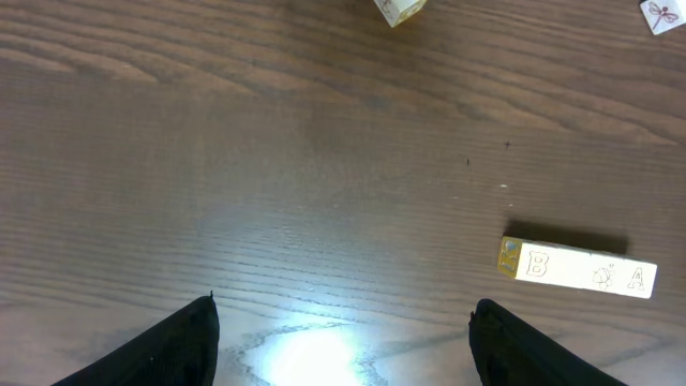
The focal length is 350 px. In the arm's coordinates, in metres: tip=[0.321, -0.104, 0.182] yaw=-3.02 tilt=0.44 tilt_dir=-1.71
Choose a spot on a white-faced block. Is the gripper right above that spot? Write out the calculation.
White-faced block: at (660, 19)
Going straight down, the gripper lands at: (317, 227)
Error right in the picture ≈ 0.284 m
Error up in the picture ≈ 0.175 m
Picture right, in the arm's axes = (cos(yaw), sin(yaw)) = (cos(-3.02), sin(-3.02)) = (-0.993, -0.121)
Picture up, in the arm's axes = (-sin(yaw), cos(yaw)) = (0.121, -0.993)
Move = error right · picture right + error up · picture up = 0.284 · (-0.993, -0.121) + 0.175 · (0.121, -0.993) = (-0.261, -0.208) m
Goal = tip + move = (0.321, -0.104) + (-0.261, -0.208) = (0.060, -0.312) m
Length of the move = √((-0.261)² + (-0.208)²) = 0.334 m
Lined up (within 0.02 m)? 0.334 ≥ 0.02, so no
